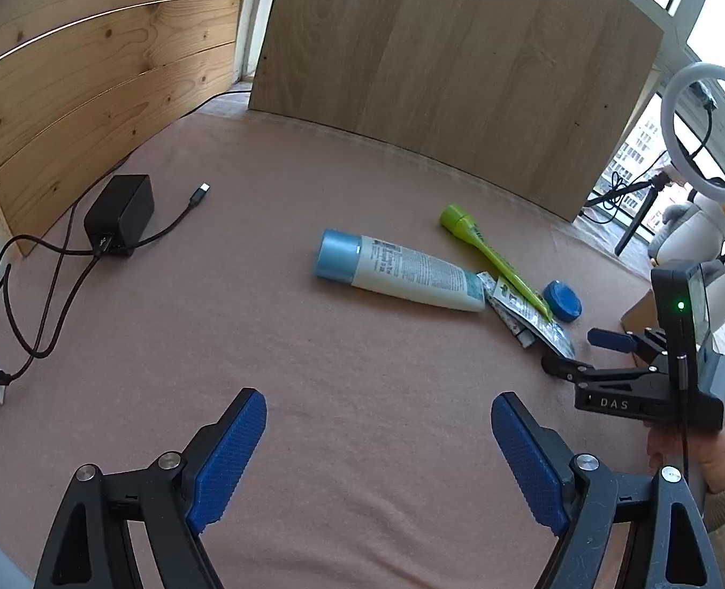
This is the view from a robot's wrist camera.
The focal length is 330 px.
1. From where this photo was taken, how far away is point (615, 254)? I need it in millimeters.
452 mm.
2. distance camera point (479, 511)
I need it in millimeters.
The camera is 167 mm from point (479, 511).
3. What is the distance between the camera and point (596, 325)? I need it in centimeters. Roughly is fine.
Looks like 31 cm.
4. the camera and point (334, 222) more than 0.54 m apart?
no
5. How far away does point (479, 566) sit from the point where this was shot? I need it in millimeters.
Somewhere near 142 mm.
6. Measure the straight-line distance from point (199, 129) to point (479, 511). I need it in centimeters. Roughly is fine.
Just about 49 cm.
